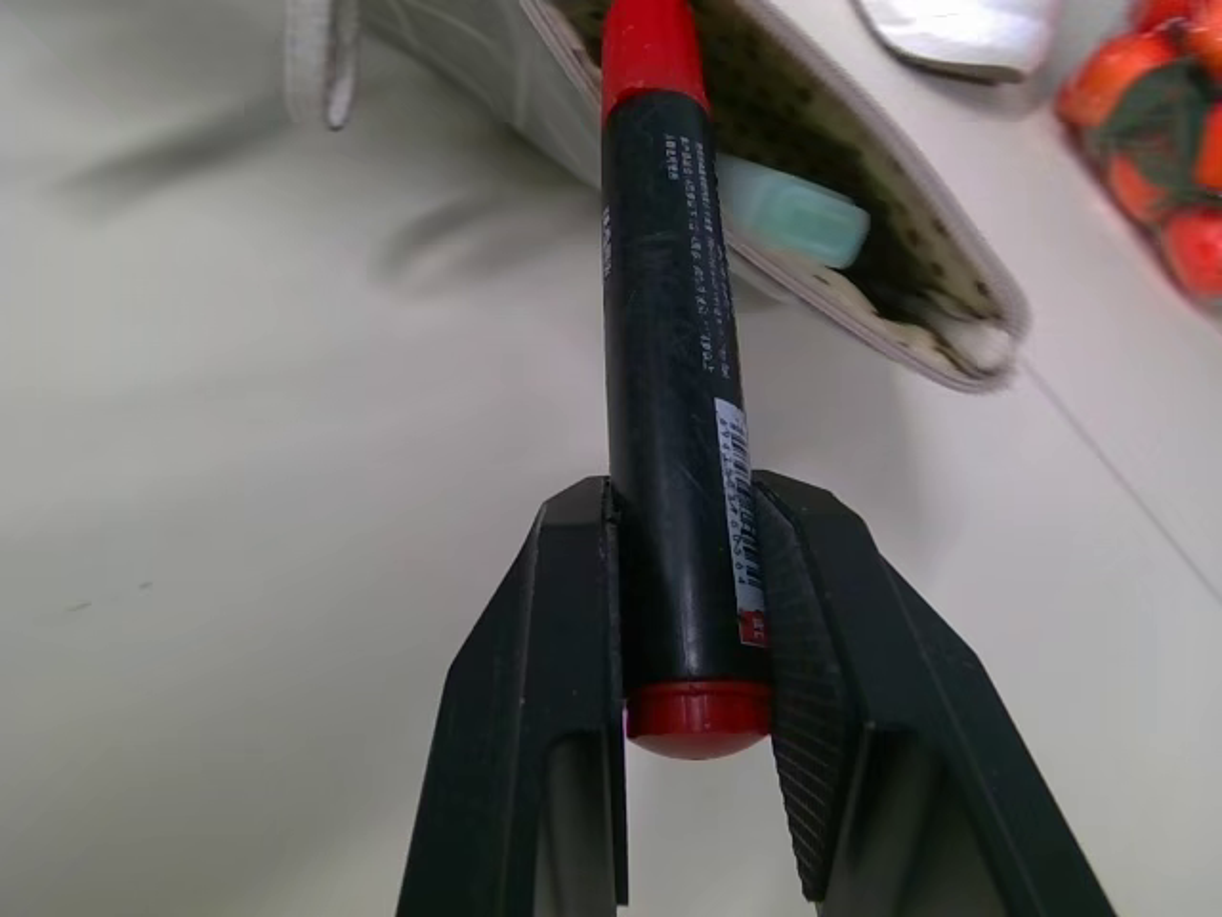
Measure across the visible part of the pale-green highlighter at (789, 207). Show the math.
Physical size ≈ 1.5 cm
Endpoints: (775, 249), (799, 179)
Size in the image = √((799 − 775)² + (249 − 179)²) = 74 px
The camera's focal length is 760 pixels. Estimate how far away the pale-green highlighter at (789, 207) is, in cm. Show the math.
Depth = focal length × physical size ÷ size in the image = 760 × 1.5 ÷ 74 = 15.4 cm
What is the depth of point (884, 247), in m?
0.168
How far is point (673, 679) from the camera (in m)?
0.078
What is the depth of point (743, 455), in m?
0.094
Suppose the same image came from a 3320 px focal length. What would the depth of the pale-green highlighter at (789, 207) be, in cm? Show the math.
Depth = focal length × physical size ÷ size in the image = 3320 × 1.5 ÷ 74 = 67.3 cm
